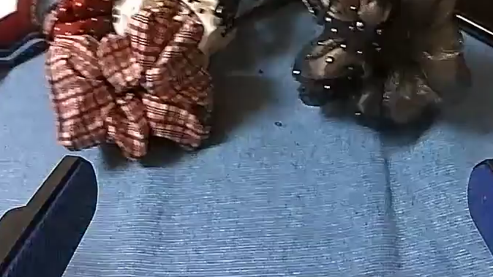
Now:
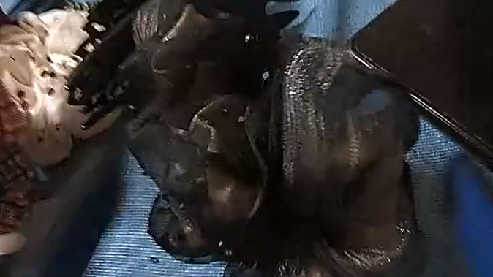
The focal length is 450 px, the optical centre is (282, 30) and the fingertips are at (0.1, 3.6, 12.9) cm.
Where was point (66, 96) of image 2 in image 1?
[214, 13]
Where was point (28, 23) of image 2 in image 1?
out of view
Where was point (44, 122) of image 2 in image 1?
[206, 32]
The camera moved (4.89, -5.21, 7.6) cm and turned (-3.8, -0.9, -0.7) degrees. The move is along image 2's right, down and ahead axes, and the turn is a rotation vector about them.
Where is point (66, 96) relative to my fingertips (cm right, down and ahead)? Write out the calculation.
In image 1: (214, 13)
Lens distortion: too large to triangulate
Depth by eye: about 16.2 cm
Right of the camera: about -8.6 cm
Down from the camera: about 2.6 cm
From the fingertips = (right, down, depth) - fingertips = (-8.6, 2.6, 16.2) - (0.1, 3.6, 12.9) = (-8.7, -1.0, 3.3) cm
Would the fingertips close on that exact spot? no
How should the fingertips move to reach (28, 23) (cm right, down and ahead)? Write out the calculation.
In image 1: out of view, so can't triangulate
Depth by eye: about 19.4 cm
Right of the camera: about -12.4 cm
Down from the camera: about -0.3 cm
From the fingertips = (right, down, depth) - fingertips = (-12.4, -0.3, 19.4) - (0.1, 3.6, 12.9) = (-12.5, -3.9, 6.5) cm
Would the fingertips close on that exact spot? no
